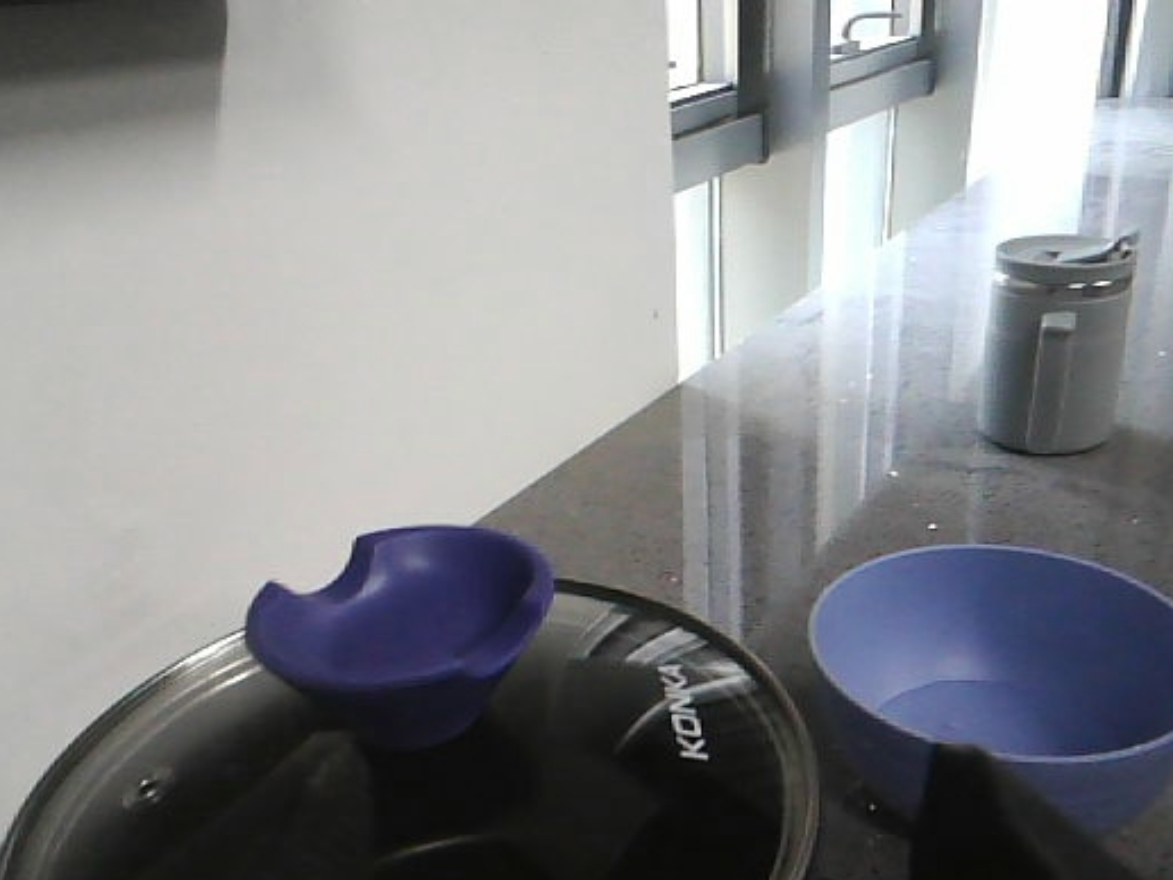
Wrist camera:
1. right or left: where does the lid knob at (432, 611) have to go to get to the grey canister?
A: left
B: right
B
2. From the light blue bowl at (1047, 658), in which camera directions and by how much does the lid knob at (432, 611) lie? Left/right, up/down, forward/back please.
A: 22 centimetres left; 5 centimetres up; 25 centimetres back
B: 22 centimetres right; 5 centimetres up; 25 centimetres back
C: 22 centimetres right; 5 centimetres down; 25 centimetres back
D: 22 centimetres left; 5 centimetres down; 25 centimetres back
A
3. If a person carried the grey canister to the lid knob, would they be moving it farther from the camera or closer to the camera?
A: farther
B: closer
B
